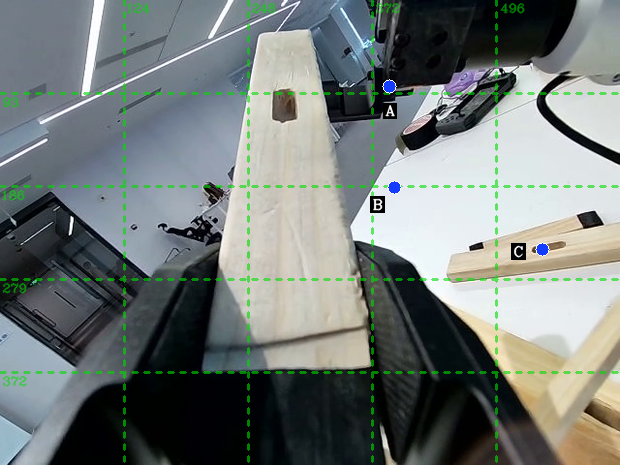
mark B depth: 0.655 meters
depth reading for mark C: 0.268 meters
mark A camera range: 0.174 meters
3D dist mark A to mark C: 0.214 meters
